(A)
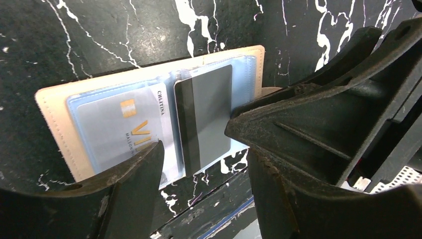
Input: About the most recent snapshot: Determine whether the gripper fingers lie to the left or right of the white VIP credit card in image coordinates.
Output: Right
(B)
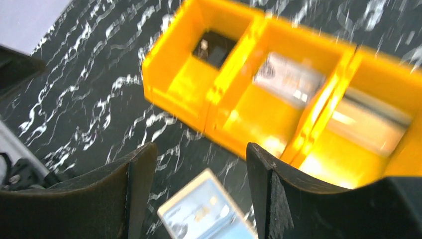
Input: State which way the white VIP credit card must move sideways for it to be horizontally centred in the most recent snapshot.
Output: Left
